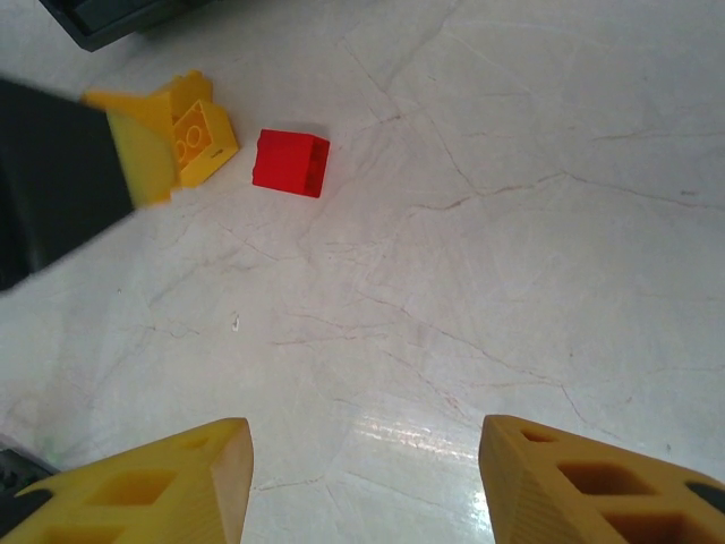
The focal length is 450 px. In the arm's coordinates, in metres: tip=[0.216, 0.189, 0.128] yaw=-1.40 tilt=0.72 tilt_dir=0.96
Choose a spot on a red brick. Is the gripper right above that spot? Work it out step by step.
Red brick: at (291, 162)
Where the gripper would land: (506, 359)
Error right in the picture ~ -0.105 m
Error up in the picture ~ 0.098 m
Picture right, in the arm's axes = (cos(yaw), sin(yaw)) = (cos(-1.40), sin(-1.40)) = (0.170, -0.985)
Picture up, in the arm's axes = (-sin(yaw), cos(yaw)) = (0.985, 0.170)
Move = error right * picture right + error up * picture up = -0.105 * (0.170, -0.985) + 0.098 * (0.985, 0.170) = (0.079, 0.120) m
Target = tip + move = (0.216, 0.189) + (0.079, 0.120) = (0.295, 0.309) m
Distance to move = sqrt(0.079**2 + 0.120**2) = 0.144 m
Lined up (within 0.02 m)? 0.144 >= 0.02, so no
